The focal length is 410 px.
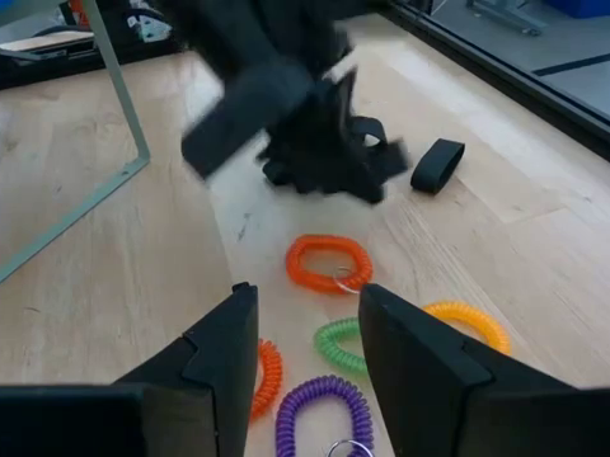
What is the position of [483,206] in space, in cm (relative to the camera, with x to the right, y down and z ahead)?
(12.7, -1.6, 30.5)

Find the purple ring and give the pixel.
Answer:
[324,414]

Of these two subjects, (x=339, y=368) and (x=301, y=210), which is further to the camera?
(x=301, y=210)

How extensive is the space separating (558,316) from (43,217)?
364 millimetres

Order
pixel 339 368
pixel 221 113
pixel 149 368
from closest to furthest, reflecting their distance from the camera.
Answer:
pixel 149 368
pixel 221 113
pixel 339 368

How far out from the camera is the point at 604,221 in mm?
290

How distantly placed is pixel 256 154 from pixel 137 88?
0.213m

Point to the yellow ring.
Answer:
[472, 323]

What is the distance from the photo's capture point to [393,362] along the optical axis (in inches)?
3.31

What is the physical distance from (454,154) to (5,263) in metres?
0.347

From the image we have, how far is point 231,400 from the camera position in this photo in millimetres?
68

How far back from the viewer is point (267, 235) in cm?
29.2

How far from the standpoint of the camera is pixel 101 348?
0.229m

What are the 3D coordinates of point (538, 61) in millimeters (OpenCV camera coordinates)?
(1259, -908, 2340)

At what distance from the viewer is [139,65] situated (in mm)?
516

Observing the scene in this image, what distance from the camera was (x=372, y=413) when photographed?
0.668ft

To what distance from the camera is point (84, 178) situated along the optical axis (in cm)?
34.7

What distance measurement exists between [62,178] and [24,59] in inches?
9.90

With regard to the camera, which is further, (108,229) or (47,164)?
(47,164)
